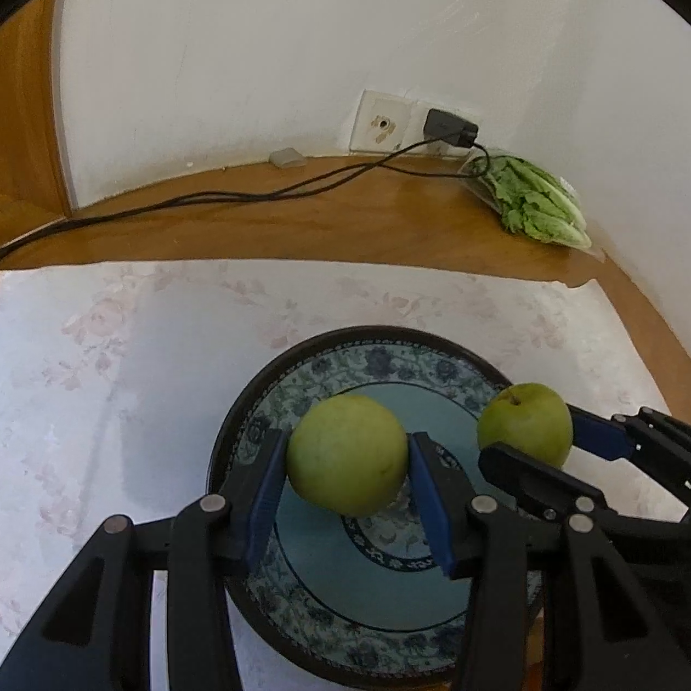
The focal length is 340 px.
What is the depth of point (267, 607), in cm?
9.5
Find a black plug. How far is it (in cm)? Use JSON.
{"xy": [445, 128], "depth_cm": 37.4}
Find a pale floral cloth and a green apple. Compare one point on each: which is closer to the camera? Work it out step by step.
Pale floral cloth: at (104, 377), depth ≈ 14.2 cm
Green apple: at (347, 447), depth ≈ 10.4 cm
Depths: 10.4 < 14.2
Closer to the camera: green apple
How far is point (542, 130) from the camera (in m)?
0.484
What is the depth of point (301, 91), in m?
0.283
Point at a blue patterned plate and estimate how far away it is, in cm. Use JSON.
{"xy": [351, 598], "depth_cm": 11.1}
